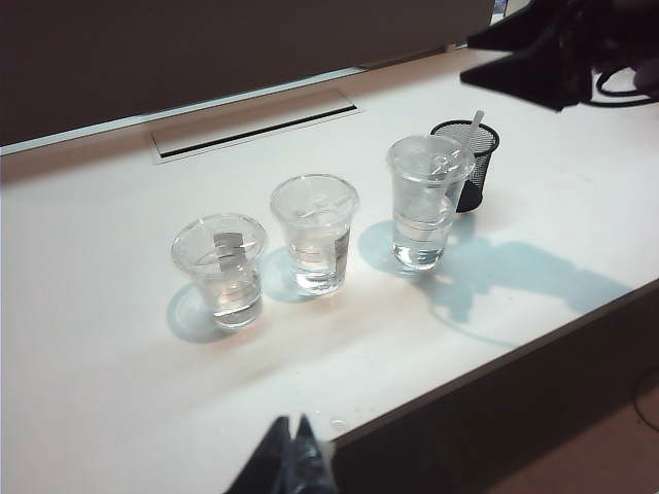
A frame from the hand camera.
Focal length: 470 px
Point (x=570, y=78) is 27.7 cm above the table.
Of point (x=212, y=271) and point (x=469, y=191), point (x=212, y=271) is higher.
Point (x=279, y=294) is 0.0 cm above the table.
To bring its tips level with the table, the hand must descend 34.2 cm.
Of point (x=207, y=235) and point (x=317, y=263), point (x=207, y=235) is higher.
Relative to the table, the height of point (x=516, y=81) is 26.4 cm.
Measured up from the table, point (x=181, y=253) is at 10.8 cm.
